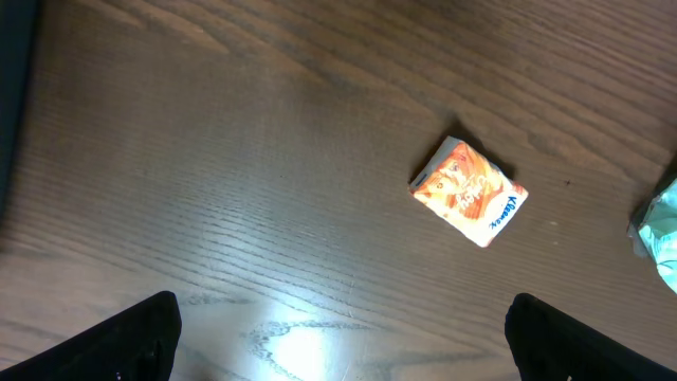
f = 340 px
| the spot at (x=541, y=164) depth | 11.0 in. |
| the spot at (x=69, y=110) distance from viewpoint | 9.7 in. |
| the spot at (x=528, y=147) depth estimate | 10.9 in. |
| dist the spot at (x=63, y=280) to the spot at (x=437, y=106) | 12.7 in. |
